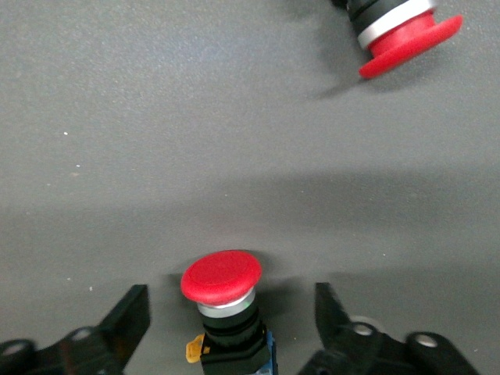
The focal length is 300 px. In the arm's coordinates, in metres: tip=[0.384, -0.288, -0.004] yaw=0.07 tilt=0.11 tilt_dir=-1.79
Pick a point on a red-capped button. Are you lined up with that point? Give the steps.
Red-capped button: at (223, 300)
Where the gripper would land: (233, 305)
Error right in the picture ≈ -0.001 m
Error up in the picture ≈ 0.021 m
Picture right, in the arm's axes = (cos(yaw), sin(yaw)) = (cos(0.07), sin(0.07)) = (0.998, 0.070)
Picture up, in the arm's axes = (-sin(yaw), cos(yaw)) = (-0.070, 0.998)
Move = error right · picture right + error up · picture up = -0.001 · (0.998, 0.070) + 0.021 · (-0.070, 0.998) = (-0.002, 0.021) m
New position = tip + move = (0.384, -0.288) + (-0.002, 0.021) = (0.382, -0.267) m
Length of the move = √((-0.002)² + 0.021²) = 0.021 m
Lined up (within 0.02 m)? 0.021 ≥ 0.02, so no
